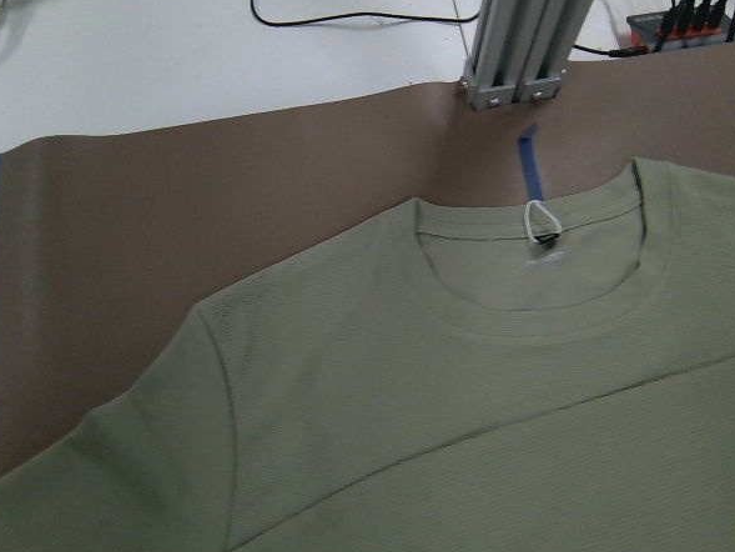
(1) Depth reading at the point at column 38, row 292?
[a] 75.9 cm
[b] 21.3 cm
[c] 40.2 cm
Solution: c
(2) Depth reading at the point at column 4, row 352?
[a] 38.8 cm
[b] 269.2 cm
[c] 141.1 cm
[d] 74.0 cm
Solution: a
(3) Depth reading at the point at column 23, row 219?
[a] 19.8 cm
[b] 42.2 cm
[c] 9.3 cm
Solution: b
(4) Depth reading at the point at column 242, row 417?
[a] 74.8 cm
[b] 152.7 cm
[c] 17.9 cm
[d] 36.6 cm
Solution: d
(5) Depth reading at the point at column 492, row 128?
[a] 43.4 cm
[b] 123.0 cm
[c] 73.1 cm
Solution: a
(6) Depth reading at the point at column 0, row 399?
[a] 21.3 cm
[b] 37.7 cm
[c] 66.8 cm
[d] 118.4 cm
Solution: b
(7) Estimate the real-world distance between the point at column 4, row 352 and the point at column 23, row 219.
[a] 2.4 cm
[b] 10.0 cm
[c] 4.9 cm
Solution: b
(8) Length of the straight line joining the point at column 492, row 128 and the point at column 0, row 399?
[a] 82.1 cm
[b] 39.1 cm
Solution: b
